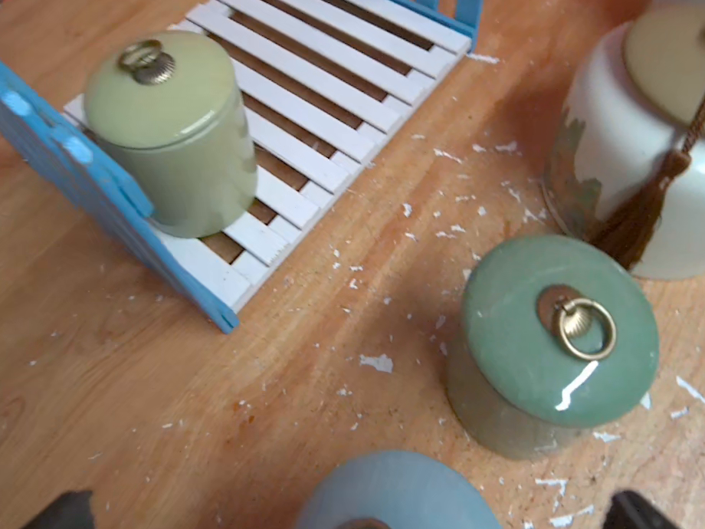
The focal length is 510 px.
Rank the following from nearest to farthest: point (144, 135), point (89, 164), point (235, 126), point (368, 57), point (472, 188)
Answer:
point (89, 164)
point (144, 135)
point (235, 126)
point (472, 188)
point (368, 57)

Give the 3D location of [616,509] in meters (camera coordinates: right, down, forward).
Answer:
(0.045, 0.039, 0.092)

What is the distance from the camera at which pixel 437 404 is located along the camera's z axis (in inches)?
11.50

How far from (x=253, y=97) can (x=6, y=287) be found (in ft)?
0.68

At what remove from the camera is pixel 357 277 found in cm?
32.7

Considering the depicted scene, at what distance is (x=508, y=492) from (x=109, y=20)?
0.47 meters

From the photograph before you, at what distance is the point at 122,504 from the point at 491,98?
0.35 meters

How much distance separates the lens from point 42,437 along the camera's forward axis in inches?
11.36

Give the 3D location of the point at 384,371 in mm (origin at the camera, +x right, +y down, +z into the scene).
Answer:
(18, 56, 301)

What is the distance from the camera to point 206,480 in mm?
277

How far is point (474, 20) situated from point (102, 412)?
365mm

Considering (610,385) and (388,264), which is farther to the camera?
(388,264)

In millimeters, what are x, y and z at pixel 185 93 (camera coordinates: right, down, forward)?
(-85, -82, 254)

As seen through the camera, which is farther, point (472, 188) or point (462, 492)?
point (472, 188)

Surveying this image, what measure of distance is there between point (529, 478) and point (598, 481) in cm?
3.4

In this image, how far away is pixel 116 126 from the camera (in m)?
0.25

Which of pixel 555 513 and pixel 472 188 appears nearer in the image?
pixel 555 513

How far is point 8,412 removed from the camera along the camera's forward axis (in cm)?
29.4

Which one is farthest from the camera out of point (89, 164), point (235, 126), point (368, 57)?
point (368, 57)

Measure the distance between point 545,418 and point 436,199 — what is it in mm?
174

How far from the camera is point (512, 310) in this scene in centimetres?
21.8

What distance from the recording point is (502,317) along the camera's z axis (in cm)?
21.8

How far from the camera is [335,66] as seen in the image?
406mm
